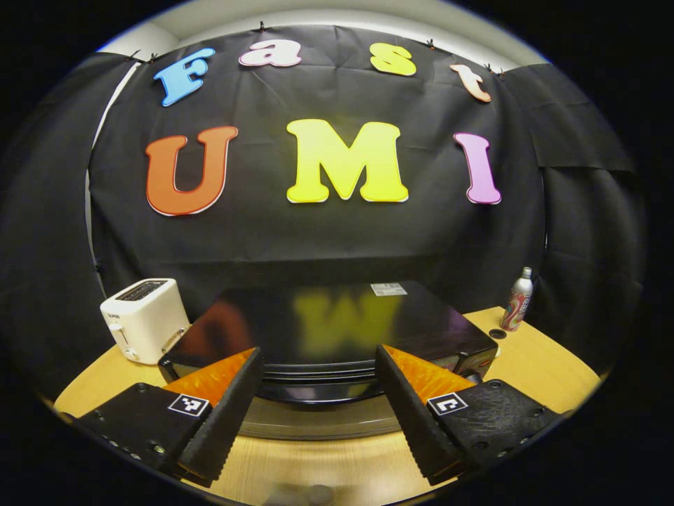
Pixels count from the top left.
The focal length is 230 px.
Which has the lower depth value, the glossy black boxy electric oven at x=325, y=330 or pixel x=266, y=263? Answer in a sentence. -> That's the glossy black boxy electric oven at x=325, y=330.
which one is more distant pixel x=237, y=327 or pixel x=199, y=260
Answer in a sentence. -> I think pixel x=199, y=260.
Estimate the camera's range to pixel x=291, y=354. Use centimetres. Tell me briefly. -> Around 17.6 centimeters.
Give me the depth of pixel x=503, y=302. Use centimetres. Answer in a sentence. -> That's 75.3 centimeters.
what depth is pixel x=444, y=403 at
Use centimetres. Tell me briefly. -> Approximately 6.2 centimeters.
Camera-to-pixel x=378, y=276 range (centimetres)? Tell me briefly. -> 63.8 centimeters.
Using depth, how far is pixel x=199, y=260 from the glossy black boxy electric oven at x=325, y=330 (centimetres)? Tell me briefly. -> approx 51.1 centimeters
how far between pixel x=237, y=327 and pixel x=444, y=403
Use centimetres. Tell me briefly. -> Around 22.1 centimeters.
